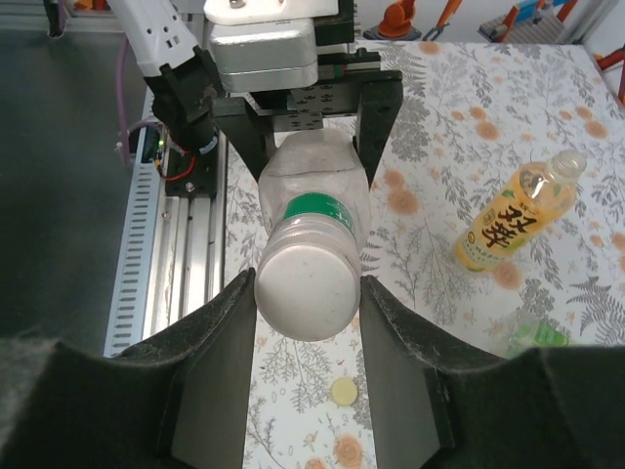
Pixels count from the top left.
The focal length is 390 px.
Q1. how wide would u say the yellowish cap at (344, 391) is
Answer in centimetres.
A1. 3.1

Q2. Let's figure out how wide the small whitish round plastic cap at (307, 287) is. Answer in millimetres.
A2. 38

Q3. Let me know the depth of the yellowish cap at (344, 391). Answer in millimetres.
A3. 434

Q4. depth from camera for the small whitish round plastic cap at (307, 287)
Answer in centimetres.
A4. 13.9

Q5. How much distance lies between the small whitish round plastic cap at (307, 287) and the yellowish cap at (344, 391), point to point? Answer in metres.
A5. 0.338

